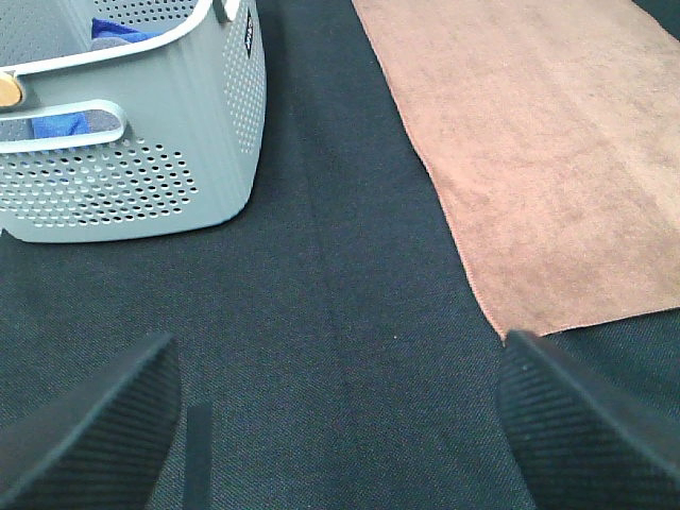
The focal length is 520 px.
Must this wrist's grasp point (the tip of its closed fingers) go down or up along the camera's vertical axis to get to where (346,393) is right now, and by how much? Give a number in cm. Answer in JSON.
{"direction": "down", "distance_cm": 8.3}

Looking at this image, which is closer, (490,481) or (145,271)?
(490,481)

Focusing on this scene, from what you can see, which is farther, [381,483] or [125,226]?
[125,226]

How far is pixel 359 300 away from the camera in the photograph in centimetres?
42.2

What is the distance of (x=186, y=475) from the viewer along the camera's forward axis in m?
0.35

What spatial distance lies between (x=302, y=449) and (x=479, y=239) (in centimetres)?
22.3

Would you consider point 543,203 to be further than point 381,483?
Yes

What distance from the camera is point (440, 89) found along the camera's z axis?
58.5 centimetres

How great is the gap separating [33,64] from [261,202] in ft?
0.72

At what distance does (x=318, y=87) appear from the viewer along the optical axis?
2.007ft

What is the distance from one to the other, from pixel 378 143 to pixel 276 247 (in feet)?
0.52

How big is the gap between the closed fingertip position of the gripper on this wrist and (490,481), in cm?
25.8

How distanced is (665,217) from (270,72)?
0.45 m

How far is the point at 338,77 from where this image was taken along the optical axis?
620 millimetres

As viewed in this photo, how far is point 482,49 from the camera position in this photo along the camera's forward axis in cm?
62.4

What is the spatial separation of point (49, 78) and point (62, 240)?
190 mm

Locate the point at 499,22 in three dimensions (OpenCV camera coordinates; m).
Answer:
(0.200, -0.259, 0.655)

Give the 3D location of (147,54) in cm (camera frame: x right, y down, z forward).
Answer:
(-12.2, -11.4, 33.9)

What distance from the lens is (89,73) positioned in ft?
1.13

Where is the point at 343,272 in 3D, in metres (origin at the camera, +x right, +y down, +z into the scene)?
(0.005, 0.034, 0.441)

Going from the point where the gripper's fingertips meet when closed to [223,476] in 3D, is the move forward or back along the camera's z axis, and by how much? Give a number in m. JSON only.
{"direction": "forward", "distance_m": 0.225}

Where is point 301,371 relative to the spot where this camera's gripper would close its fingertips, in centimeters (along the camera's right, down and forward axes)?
(-2.7, 7.1, 26.7)

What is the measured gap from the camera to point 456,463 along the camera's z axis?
13.23 inches

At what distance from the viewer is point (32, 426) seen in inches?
3.11

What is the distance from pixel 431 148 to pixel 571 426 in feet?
1.49
